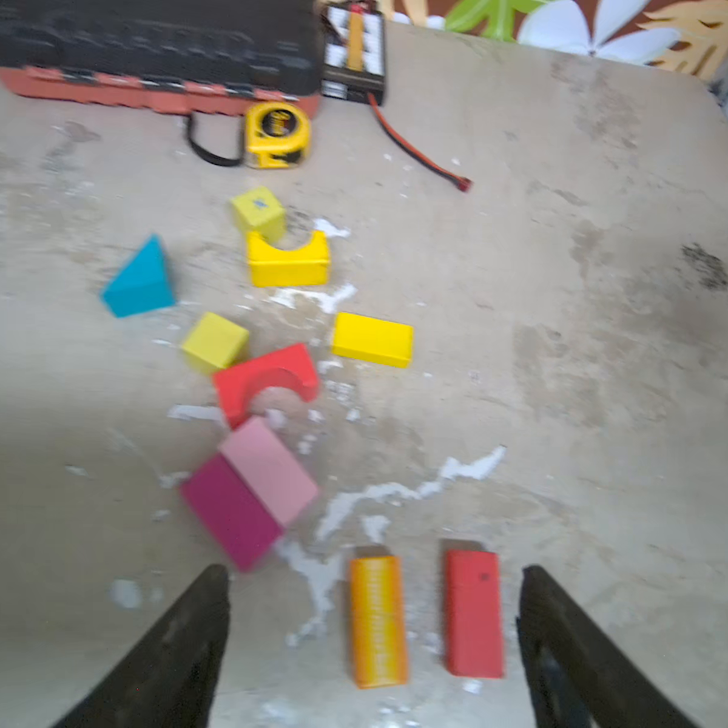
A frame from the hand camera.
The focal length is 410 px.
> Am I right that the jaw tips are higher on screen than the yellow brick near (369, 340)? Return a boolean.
False
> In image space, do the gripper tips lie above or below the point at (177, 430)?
Below
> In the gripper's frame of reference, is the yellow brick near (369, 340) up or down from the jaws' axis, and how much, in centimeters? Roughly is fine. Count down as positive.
3
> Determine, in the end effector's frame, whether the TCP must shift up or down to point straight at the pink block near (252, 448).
down
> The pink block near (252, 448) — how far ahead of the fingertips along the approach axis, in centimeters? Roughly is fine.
14
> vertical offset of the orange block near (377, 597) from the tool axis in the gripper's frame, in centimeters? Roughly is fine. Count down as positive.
13
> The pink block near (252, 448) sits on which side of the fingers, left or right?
left
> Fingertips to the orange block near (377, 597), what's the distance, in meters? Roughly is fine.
0.15
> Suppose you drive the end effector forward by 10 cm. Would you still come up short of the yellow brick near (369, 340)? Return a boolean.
True
